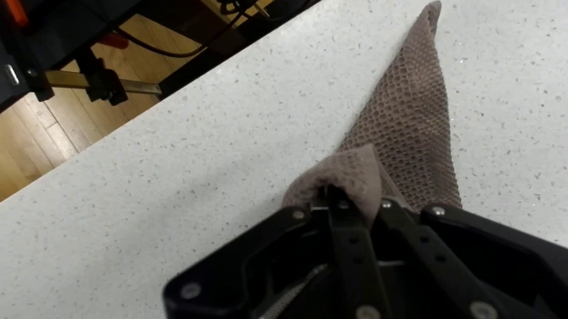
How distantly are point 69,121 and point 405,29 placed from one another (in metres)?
1.296

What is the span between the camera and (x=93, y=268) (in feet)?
0.931

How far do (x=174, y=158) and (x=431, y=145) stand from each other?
0.197 meters

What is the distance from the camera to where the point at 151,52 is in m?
1.106

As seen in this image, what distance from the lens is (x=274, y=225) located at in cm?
11.3

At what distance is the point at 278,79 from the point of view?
24.4 centimetres

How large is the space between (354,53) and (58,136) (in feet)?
4.297

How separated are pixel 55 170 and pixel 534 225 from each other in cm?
38.6

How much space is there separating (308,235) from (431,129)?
15.7cm

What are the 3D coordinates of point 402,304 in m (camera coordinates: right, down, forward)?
(0.029, 0.038, 0.082)

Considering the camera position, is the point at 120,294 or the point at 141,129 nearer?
the point at 141,129

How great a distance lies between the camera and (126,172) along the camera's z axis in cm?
26.6

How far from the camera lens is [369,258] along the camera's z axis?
0.087m

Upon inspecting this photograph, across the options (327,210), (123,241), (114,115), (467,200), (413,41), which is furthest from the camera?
(114,115)

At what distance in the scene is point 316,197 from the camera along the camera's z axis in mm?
142

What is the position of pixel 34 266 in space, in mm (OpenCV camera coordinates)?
(-224, 98, 288)

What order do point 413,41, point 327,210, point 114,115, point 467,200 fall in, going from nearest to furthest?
1. point 327,210
2. point 413,41
3. point 467,200
4. point 114,115

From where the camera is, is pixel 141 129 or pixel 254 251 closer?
pixel 254 251

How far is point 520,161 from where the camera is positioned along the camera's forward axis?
24.2 cm

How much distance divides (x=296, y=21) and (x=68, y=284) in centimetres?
29.7

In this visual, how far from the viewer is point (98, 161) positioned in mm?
266

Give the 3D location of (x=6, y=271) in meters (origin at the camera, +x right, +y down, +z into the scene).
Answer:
(-0.251, 0.104, 0.291)

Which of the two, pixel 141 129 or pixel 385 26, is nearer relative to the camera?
pixel 385 26
